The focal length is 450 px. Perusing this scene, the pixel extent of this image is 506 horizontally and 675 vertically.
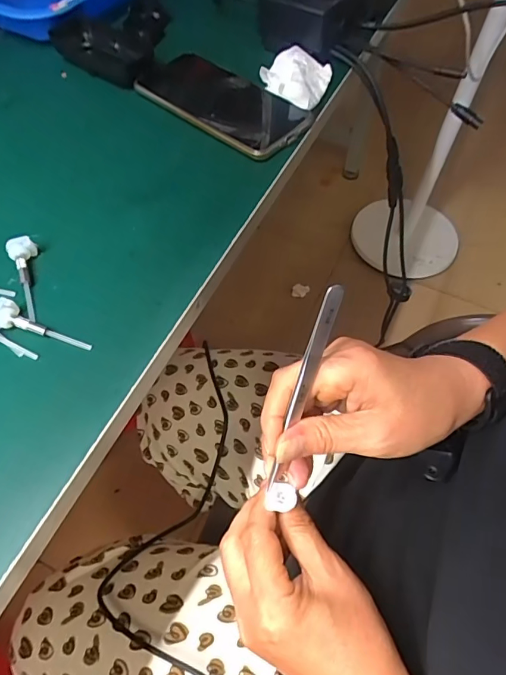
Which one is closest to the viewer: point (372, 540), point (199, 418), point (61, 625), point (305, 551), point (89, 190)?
point (305, 551)

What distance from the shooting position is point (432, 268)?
3.773ft

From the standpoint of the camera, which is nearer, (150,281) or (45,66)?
(150,281)

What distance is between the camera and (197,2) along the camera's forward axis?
51.3 centimetres

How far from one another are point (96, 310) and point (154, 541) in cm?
32.1

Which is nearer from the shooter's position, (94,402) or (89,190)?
(94,402)

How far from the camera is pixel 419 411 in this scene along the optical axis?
0.818ft

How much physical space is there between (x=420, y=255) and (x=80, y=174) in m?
0.99

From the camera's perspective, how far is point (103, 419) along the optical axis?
26.0 cm

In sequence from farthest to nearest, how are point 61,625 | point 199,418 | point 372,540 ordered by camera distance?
point 199,418 → point 61,625 → point 372,540

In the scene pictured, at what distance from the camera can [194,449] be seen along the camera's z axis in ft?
1.72

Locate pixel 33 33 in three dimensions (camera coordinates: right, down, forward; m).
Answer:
(-0.225, -0.312, 0.460)

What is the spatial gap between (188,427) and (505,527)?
1.198 ft

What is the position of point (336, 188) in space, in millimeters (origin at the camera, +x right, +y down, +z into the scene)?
(243, -434, 1308)

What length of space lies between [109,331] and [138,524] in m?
0.76

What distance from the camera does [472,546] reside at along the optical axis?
24.4cm

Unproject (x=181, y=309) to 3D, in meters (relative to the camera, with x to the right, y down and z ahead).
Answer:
(-0.049, -0.019, 0.304)

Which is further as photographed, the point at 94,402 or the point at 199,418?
the point at 199,418

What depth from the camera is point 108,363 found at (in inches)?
11.06

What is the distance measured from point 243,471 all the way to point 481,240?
102.1 centimetres

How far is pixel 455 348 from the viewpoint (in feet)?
0.97

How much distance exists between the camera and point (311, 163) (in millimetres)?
1225

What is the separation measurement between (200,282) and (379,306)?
101.3 centimetres
